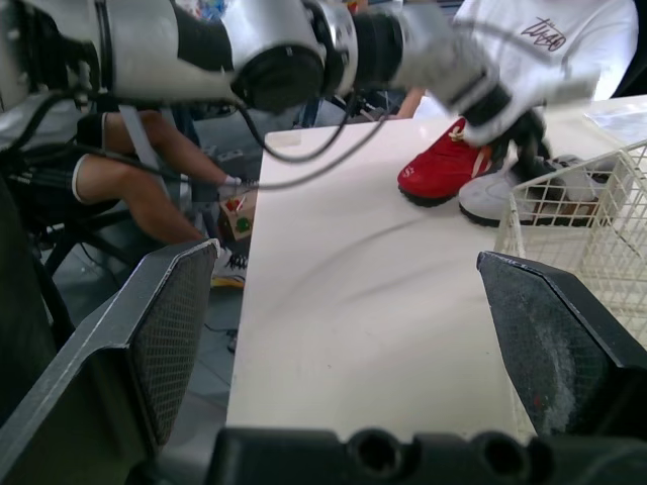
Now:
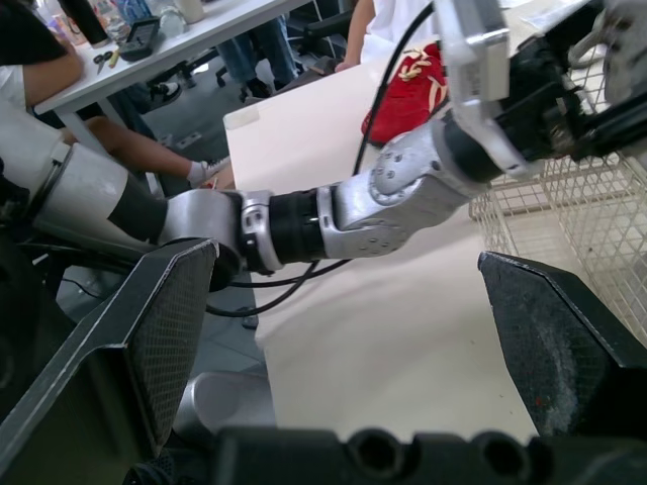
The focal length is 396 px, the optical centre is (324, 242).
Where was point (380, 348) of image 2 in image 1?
[358, 411]
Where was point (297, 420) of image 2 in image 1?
hidden
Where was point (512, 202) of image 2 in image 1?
hidden
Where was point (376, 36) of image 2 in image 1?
[433, 99]
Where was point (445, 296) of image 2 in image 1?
[444, 372]
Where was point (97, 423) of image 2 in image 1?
on the gripper
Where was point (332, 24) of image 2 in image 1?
hidden
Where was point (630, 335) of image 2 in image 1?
on the gripper
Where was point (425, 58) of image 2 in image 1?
hidden
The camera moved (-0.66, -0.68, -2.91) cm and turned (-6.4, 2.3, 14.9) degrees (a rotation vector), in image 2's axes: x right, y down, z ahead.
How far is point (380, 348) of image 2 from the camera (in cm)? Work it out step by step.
Match in image 1: (358, 411)
Lens distortion: small
Without the rotation = (358, 411) rotated by (6.4, -2.3, -14.9) degrees = (376, 349)
Shift in x = 376 - 380 = -4 px, too small to triangulate
Depth by eye ≈ 31.9 cm
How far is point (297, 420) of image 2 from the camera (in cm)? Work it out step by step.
Match in image 1: hidden, so can't triangulate
Depth by eye ≈ 30.2 cm
